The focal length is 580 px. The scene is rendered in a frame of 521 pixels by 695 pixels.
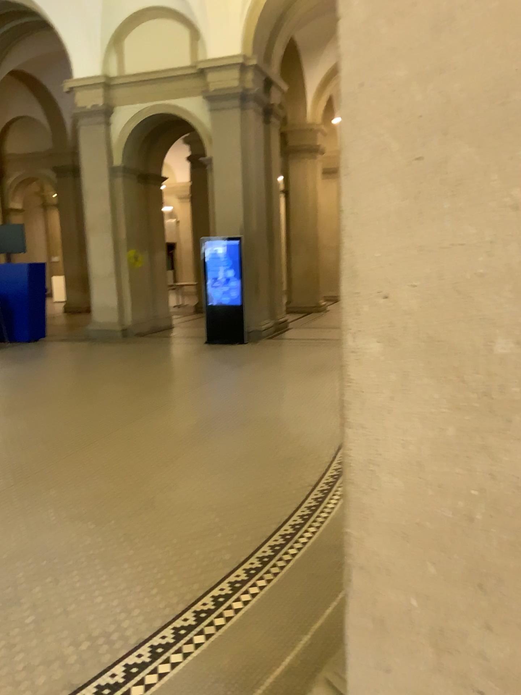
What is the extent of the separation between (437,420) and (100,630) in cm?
177

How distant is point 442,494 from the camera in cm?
107

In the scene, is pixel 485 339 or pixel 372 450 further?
pixel 372 450

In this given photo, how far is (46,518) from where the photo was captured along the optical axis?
319cm

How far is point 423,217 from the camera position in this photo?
3.35 ft

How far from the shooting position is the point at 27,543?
115 inches

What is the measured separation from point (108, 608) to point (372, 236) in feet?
6.45

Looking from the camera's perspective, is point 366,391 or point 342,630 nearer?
point 366,391

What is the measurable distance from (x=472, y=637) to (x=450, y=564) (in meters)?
0.14

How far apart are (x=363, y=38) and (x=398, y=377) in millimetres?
646

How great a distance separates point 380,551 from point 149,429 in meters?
3.75

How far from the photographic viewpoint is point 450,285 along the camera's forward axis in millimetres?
1000

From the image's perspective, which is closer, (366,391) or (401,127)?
(401,127)

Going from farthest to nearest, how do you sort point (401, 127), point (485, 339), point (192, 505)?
point (192, 505) > point (401, 127) > point (485, 339)

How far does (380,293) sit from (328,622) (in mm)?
1609

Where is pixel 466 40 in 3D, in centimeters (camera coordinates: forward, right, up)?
(93, 33, 49)

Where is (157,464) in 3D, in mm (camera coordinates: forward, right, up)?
(4000, -723, -824)

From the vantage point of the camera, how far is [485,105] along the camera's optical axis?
92 centimetres

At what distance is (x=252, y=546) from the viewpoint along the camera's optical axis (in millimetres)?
2826

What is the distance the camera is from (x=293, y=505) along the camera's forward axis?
129 inches

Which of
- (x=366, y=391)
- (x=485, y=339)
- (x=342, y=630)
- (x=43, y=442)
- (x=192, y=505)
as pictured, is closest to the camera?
(x=485, y=339)

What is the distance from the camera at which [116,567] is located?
105 inches

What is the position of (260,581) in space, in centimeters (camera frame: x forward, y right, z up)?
(251, 0, -103)
